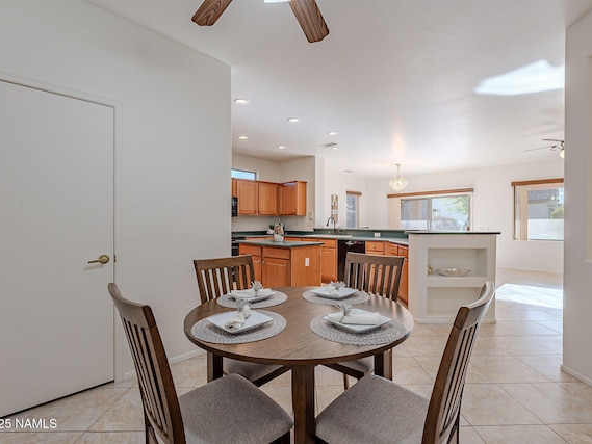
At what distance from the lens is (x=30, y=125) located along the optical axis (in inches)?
72.4

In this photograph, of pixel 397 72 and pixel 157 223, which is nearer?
pixel 157 223

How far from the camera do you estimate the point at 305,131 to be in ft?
15.6

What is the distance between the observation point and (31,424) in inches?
68.5

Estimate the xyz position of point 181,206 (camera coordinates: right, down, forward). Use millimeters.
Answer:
(-942, -129, 2490)

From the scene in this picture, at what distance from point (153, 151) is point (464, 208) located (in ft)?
26.0

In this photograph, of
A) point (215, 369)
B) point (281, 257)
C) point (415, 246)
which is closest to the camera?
point (215, 369)

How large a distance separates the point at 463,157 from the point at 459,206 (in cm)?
207

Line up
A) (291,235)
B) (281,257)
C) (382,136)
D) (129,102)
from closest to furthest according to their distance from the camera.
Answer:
1. (129,102)
2. (281,257)
3. (382,136)
4. (291,235)

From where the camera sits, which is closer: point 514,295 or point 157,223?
point 157,223

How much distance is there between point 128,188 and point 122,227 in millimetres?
283

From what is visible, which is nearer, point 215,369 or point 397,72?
point 215,369

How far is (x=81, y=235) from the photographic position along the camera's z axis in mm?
2021

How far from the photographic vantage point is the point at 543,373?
7.29 ft

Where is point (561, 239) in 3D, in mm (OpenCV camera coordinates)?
(5902, 393, 6382)

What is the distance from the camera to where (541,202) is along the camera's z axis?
21.9 ft

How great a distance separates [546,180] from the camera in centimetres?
645

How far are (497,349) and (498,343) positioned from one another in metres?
0.17

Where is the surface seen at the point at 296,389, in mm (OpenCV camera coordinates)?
(2, 621, 1100)

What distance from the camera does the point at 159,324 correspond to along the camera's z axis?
239 cm

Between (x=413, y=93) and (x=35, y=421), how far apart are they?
409 cm

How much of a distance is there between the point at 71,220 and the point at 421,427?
7.38ft

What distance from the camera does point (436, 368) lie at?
7.66 ft
